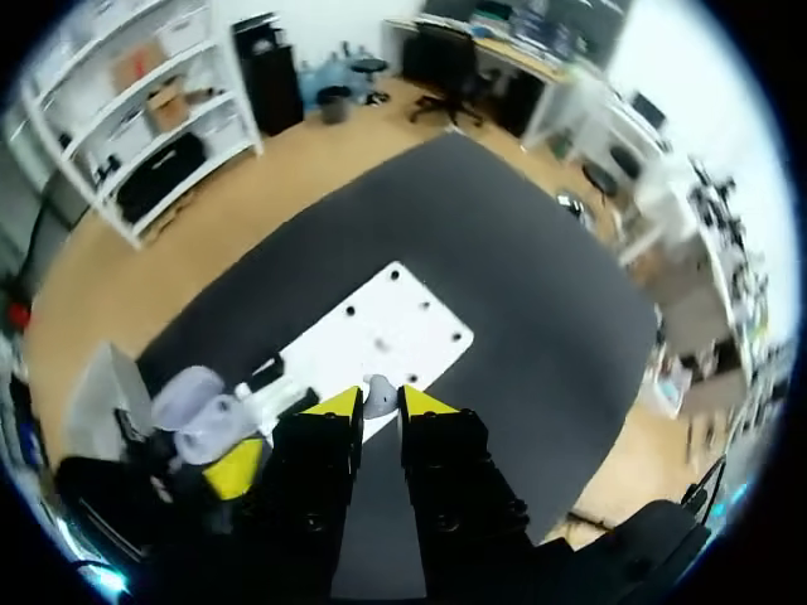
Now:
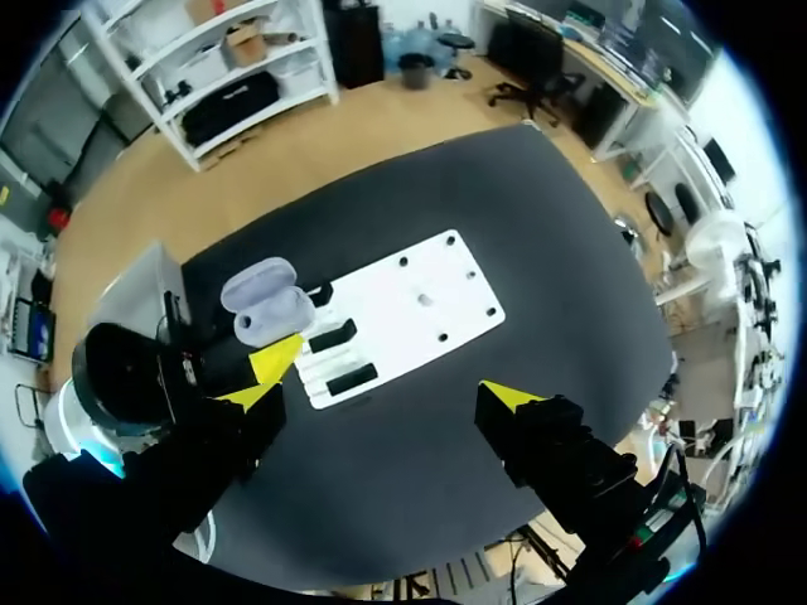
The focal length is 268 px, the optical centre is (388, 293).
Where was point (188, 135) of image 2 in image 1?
[125, 212]
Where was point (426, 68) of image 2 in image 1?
[344, 99]
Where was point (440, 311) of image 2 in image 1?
[403, 352]
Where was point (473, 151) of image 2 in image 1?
[399, 174]
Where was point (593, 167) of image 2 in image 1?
[524, 154]
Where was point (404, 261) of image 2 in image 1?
[350, 310]
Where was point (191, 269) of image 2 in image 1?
[146, 362]
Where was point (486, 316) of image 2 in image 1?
[452, 344]
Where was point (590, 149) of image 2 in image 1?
[518, 138]
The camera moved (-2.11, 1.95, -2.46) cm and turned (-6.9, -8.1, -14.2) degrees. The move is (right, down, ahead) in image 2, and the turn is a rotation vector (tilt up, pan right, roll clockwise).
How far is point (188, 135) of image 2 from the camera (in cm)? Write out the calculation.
Match in image 1: (125, 212)
Lens distortion: too large to triangulate
Depth ~ 119.0 cm
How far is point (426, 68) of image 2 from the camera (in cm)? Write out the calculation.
Match in image 1: (344, 99)
Lens distortion: too large to triangulate
Depth ~ 140.6 cm
